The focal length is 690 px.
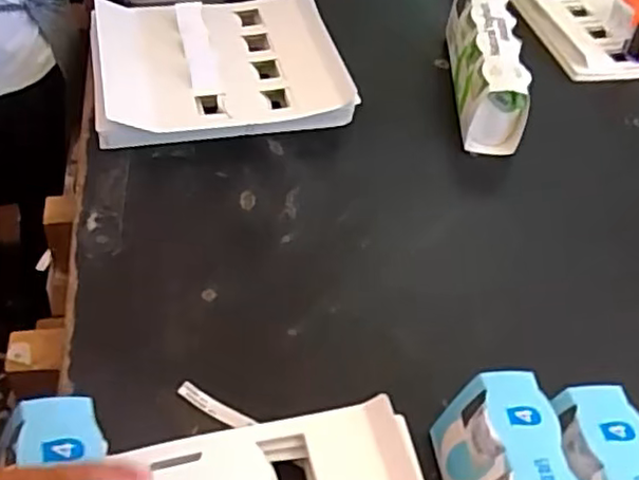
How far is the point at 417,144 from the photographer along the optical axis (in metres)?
0.896

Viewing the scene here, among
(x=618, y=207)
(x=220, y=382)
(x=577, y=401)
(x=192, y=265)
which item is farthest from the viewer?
(x=618, y=207)

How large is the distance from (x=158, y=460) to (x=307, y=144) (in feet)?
1.500

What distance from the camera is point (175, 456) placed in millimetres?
524

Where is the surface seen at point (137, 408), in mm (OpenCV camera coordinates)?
(-160, 148, 595)

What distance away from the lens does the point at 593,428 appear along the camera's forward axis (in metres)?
0.529

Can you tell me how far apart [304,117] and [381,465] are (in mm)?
440

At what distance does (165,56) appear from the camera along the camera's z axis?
891 mm

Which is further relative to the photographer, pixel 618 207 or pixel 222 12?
pixel 222 12

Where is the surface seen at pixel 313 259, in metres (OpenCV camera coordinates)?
(-0.007, 0.020, 0.729)

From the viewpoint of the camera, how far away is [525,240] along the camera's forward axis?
31.93 inches

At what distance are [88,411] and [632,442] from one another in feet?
1.286

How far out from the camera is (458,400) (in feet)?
1.865

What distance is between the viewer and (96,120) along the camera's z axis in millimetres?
787

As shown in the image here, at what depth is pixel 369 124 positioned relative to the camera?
0.913 meters

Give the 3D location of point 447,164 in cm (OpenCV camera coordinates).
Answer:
(16.1, -9.6, 88.1)

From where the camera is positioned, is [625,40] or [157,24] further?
[625,40]

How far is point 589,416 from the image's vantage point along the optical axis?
53.5cm

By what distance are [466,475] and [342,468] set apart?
97 mm

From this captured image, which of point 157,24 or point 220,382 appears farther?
point 157,24

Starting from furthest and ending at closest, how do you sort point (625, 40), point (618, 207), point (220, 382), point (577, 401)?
point (625, 40), point (618, 207), point (220, 382), point (577, 401)

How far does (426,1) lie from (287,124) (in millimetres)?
488

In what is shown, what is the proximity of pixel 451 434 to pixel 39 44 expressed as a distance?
2.323ft
